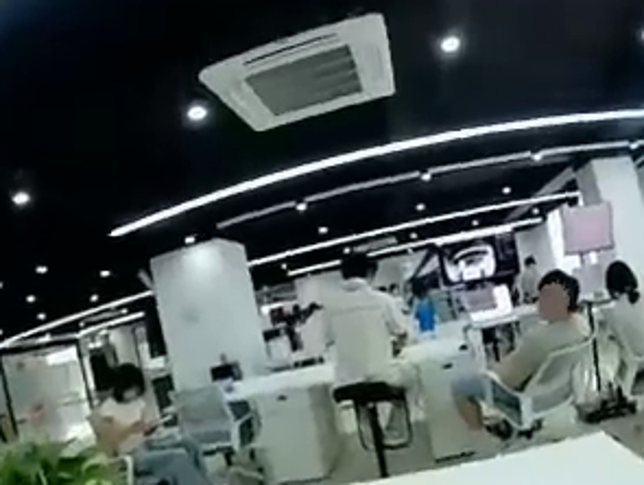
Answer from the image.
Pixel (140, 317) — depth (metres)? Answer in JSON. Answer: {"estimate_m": 4.84}
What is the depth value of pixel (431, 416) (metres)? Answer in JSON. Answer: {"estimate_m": 2.85}
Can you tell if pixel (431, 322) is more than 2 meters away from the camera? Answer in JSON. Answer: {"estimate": true}
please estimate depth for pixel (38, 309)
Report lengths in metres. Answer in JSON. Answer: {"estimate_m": 4.31}
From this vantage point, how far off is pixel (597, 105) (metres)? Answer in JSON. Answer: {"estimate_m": 3.65}
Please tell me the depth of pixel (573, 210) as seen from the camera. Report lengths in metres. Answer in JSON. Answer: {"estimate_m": 3.18}
